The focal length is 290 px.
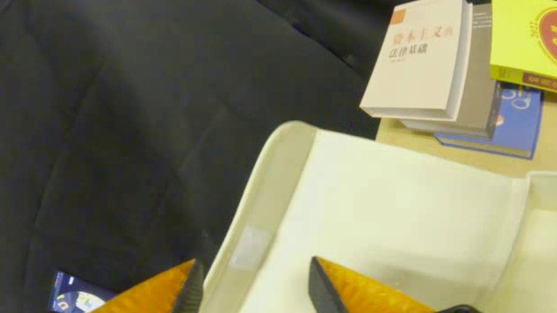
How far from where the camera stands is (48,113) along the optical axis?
0.49m

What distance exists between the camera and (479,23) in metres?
0.34

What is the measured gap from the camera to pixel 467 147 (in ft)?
1.33

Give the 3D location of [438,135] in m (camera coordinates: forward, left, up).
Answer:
(0.434, -0.268, 0.035)

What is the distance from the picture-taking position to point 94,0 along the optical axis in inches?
19.31

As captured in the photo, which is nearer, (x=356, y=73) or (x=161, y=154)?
(x=161, y=154)

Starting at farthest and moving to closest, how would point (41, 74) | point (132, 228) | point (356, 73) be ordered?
point (356, 73) → point (132, 228) → point (41, 74)

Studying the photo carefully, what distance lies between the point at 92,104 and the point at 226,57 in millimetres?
349

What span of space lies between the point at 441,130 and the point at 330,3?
1.533ft

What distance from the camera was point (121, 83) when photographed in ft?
1.88

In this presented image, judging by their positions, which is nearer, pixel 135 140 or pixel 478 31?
pixel 478 31

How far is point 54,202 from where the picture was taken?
1.721ft

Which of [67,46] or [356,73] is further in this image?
[356,73]

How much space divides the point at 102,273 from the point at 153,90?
22.17 inches

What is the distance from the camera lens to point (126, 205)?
626mm

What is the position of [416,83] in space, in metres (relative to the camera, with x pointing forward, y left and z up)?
(0.395, -0.213, 0.123)

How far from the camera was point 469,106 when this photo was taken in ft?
1.11

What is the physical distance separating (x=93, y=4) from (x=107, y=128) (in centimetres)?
35.7

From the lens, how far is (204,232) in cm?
74.5

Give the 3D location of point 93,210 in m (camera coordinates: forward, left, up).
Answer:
(0.581, 0.435, -0.158)

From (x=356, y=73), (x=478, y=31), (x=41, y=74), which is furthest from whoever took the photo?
(x=356, y=73)

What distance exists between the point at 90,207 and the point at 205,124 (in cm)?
36.9

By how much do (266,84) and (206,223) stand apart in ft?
1.48
